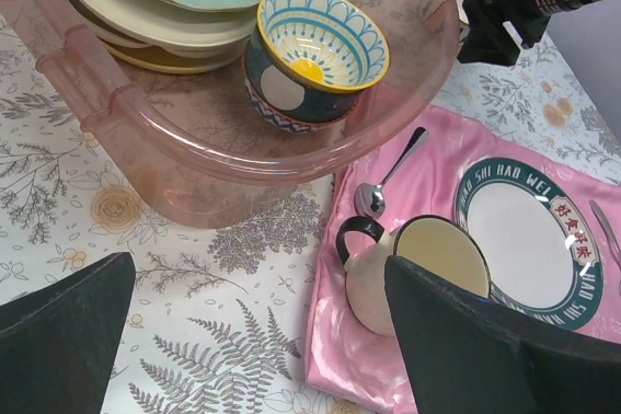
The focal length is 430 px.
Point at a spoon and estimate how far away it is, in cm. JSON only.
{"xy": [369, 200], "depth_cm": 41.6}
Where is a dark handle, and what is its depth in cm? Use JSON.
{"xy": [361, 225], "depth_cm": 33.5}
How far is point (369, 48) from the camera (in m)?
0.388
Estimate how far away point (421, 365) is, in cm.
11.7
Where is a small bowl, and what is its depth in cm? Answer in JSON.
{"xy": [322, 39], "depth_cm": 41.2}
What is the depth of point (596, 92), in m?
0.680
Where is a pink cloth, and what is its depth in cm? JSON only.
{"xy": [352, 363], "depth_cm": 35.1}
